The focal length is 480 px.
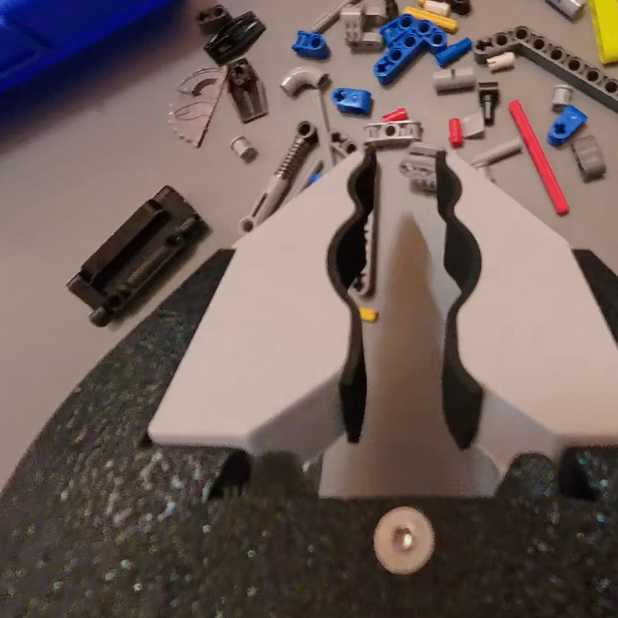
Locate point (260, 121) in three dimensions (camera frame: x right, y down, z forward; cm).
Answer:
(-1.9, -8.2, 20.3)

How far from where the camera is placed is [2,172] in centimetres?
24.8

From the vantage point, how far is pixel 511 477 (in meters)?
0.060

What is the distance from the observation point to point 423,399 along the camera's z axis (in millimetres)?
177

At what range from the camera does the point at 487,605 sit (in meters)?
0.050

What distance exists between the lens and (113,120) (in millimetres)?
229

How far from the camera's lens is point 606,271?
0.082 m

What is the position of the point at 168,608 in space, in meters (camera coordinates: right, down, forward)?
(-0.011, 0.026, 0.056)

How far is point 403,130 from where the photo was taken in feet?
0.578

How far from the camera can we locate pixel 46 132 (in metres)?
0.241

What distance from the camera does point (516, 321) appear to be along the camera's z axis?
0.253ft

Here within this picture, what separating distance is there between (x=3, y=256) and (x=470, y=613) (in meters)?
0.248

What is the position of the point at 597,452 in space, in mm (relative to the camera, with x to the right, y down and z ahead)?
(38, 18, 61)
